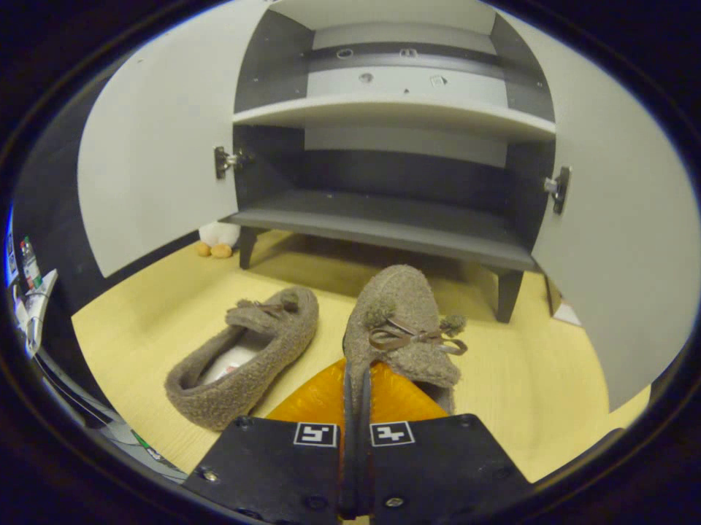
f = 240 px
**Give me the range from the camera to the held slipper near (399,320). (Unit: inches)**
5.9 inches

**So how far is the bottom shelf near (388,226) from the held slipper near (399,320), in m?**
0.183 metres

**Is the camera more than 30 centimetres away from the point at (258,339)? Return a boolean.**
false

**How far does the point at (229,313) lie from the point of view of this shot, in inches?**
7.7 inches

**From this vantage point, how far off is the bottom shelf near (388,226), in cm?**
30.3 centimetres

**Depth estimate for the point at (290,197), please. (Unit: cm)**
46.9 centimetres

